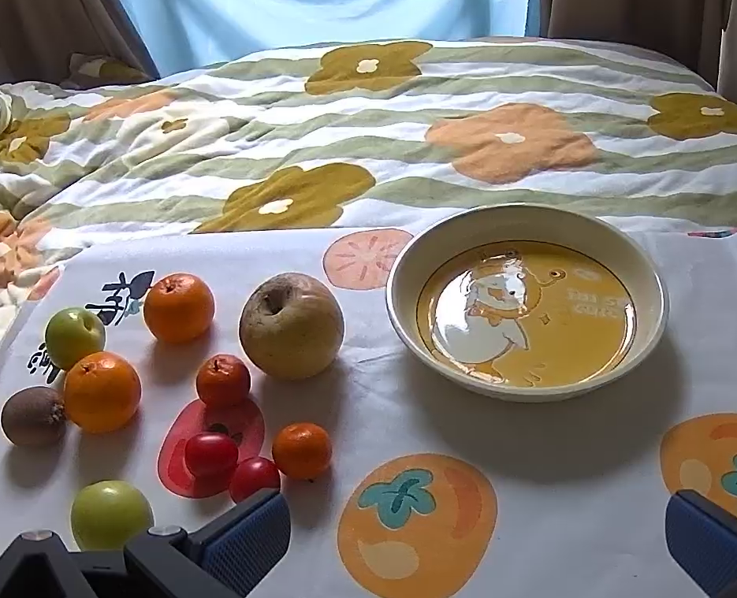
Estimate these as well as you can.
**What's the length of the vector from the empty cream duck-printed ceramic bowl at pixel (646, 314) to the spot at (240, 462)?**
around 0.30 metres

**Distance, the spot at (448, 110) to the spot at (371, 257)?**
around 0.68 metres

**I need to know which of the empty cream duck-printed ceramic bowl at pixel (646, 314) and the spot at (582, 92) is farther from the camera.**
the spot at (582, 92)

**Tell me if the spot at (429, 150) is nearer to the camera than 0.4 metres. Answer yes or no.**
no

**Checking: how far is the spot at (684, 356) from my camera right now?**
around 0.37 metres

